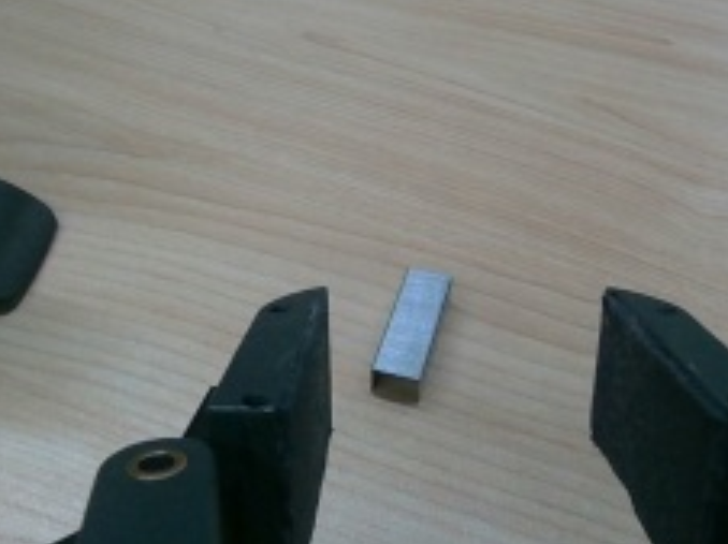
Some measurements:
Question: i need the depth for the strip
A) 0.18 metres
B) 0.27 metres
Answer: A

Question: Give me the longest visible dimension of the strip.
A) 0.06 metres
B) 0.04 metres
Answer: B

